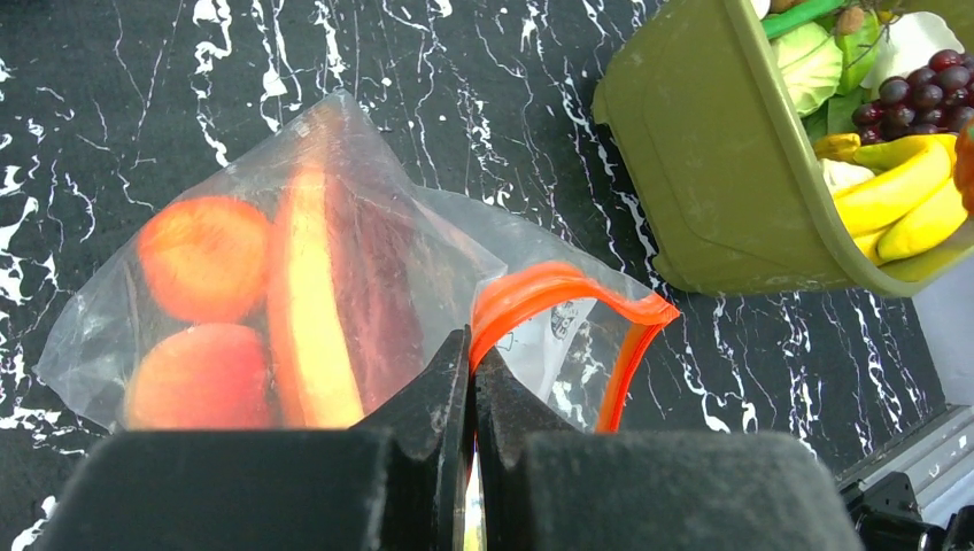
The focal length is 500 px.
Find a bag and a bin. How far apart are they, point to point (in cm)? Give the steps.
Bag: pixel (227, 299), depth ~ 27.8 cm
Bin: pixel (695, 108), depth ~ 34.1 cm
Offset across the image ~ 31.8 cm
Depth offset = 34.1 - 27.8 = 6.3 cm
Total distance = sqrt(offset across the image**2 + depth offset**2) = sqrt(31.8**2 + 6.3**2) = 32.4 cm
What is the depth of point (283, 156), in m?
0.321
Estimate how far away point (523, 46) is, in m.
0.428
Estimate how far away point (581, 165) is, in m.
0.431
